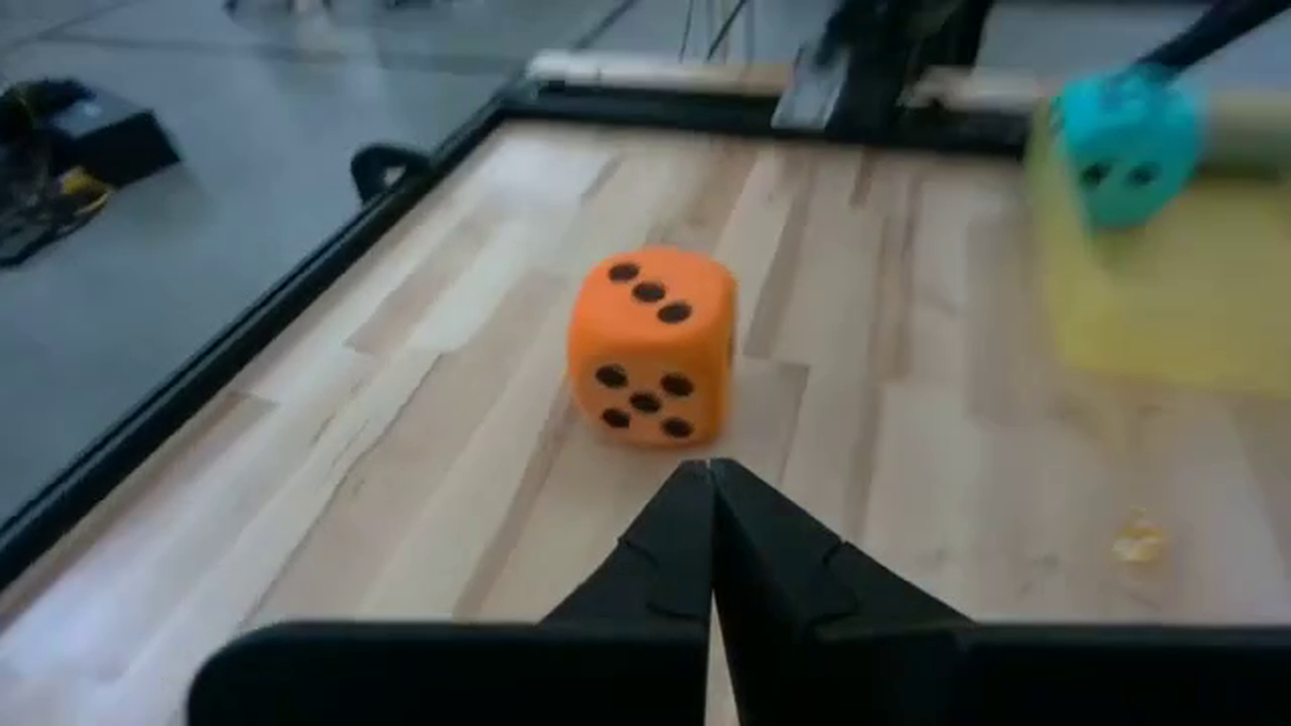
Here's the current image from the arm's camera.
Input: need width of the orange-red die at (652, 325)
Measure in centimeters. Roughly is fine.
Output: About 8cm
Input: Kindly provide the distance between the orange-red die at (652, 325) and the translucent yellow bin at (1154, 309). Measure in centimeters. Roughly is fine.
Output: About 26cm
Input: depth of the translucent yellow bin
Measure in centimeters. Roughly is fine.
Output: About 33cm
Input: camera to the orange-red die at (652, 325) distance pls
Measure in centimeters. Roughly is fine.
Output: About 31cm
